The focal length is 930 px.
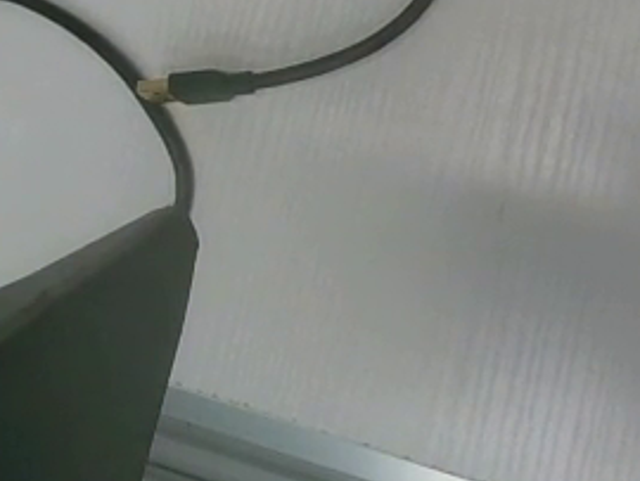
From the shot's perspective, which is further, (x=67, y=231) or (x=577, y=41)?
(x=67, y=231)

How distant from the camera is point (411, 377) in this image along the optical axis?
30.9 centimetres

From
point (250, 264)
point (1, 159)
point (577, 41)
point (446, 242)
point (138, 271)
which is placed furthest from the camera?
point (1, 159)

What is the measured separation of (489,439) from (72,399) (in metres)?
0.210

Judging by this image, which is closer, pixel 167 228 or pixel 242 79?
pixel 167 228

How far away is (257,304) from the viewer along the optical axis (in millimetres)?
325

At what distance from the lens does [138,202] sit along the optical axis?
1.104ft

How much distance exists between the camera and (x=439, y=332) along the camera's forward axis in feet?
0.998

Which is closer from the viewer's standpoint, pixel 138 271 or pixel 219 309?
pixel 138 271

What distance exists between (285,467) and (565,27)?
0.175 meters

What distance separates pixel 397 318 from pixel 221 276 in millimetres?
63

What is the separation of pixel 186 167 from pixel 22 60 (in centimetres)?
7.6

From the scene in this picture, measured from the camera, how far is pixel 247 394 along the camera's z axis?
0.329 metres

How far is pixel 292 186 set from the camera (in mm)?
317

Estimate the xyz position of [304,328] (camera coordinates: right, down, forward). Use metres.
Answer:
(-0.004, 0.029, 0.320)

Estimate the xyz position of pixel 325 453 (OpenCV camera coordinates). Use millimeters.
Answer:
(3, 71, 323)

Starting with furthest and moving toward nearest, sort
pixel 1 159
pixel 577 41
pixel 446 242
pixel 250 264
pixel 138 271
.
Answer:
pixel 1 159 → pixel 250 264 → pixel 446 242 → pixel 577 41 → pixel 138 271

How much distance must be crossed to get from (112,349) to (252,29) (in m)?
0.209

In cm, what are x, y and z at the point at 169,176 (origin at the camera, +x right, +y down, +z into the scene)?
(-5.1, -2.3, 33.2)

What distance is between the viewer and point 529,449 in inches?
11.73

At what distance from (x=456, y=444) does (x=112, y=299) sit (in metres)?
0.203

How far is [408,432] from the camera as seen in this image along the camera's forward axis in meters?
0.311

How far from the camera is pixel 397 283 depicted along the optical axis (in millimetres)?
308
